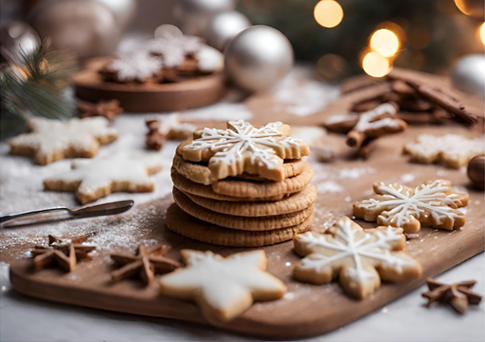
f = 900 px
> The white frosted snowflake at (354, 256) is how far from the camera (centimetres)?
42.1 centimetres
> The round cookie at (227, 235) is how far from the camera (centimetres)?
45.1 centimetres
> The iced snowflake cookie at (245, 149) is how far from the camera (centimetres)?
45.1 centimetres
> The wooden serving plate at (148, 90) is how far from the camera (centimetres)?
67.7 centimetres
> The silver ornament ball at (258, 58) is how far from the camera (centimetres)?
70.3 centimetres
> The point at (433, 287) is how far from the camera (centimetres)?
42.6 centimetres
